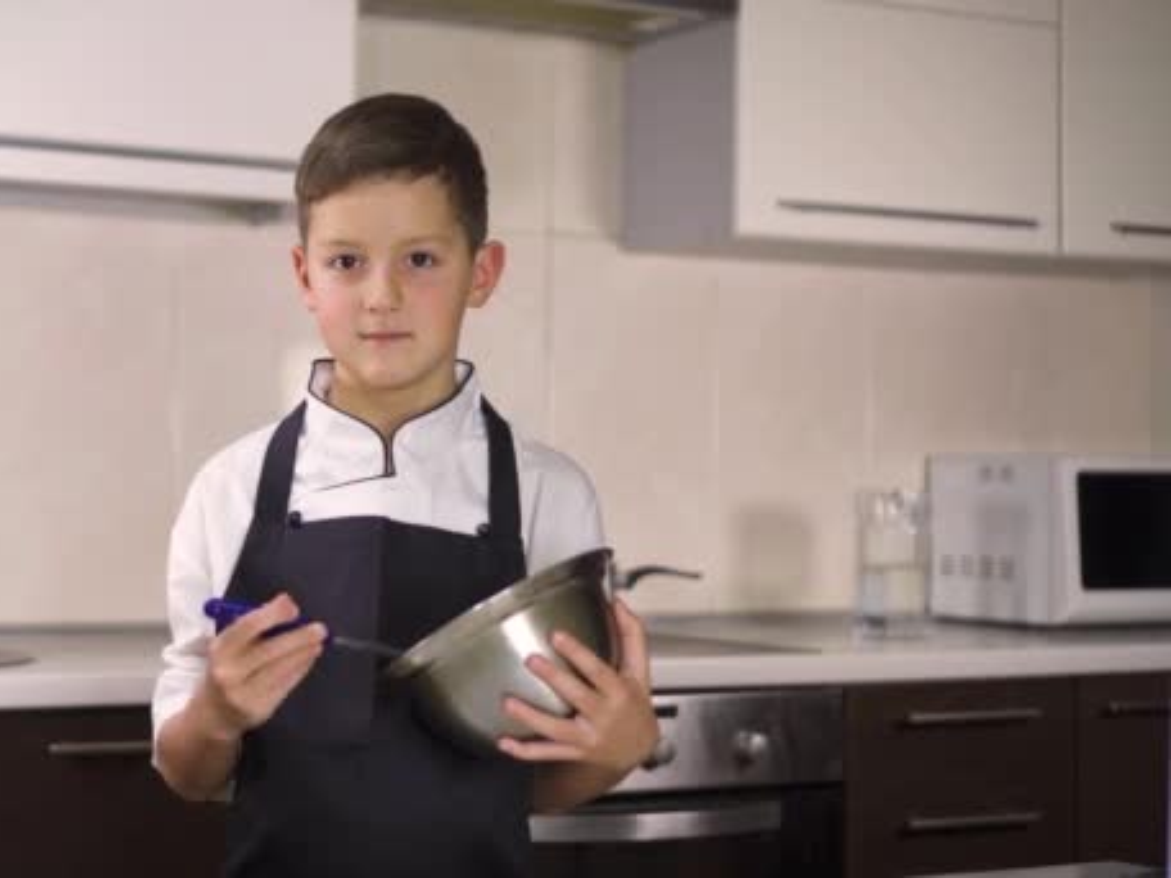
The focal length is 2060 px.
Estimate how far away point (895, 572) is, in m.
3.21
